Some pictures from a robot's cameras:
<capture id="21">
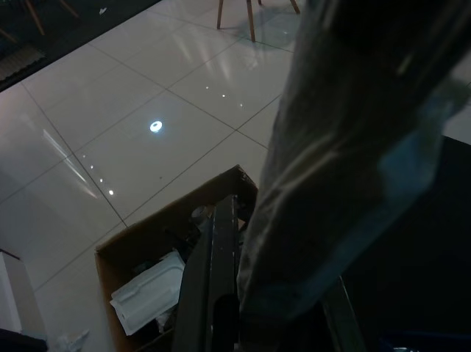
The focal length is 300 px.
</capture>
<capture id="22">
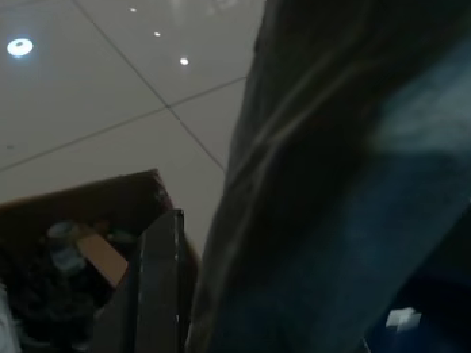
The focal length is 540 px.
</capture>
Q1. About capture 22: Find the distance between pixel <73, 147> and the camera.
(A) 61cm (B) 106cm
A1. B

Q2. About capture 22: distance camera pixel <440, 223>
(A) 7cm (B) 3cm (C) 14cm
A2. A

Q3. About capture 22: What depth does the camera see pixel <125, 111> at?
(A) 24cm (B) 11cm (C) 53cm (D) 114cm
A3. D

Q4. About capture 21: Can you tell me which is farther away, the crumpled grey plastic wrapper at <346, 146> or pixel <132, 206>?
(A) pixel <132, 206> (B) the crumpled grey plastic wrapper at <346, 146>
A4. A

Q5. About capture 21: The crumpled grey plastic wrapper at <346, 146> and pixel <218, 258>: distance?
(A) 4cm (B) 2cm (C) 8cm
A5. A

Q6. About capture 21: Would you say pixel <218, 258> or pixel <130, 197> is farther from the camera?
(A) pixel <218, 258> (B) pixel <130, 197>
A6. B

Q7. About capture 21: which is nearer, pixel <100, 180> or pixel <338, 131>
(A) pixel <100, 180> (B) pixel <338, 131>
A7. B

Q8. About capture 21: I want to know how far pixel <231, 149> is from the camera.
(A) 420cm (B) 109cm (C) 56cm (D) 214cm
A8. B

